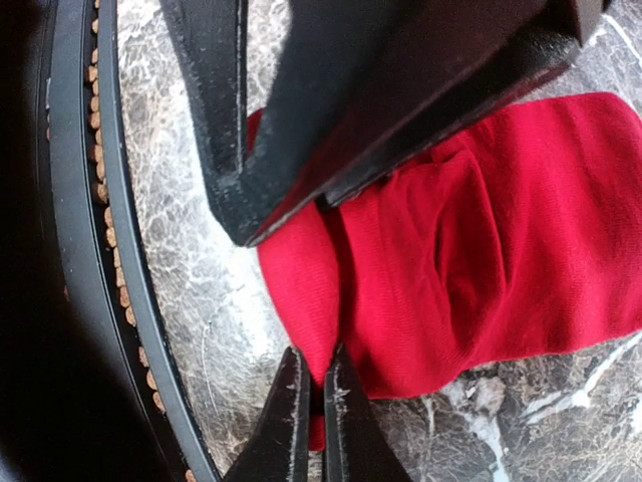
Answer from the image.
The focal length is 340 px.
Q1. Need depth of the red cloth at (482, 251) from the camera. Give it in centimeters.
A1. Its depth is about 9.2 centimeters.

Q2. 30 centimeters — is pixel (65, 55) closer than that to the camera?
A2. Yep.

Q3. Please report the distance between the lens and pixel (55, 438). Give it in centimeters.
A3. It's about 10.6 centimeters away.

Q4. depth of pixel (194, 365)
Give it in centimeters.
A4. Approximately 10.4 centimeters.

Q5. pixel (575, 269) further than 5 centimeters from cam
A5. Yep.

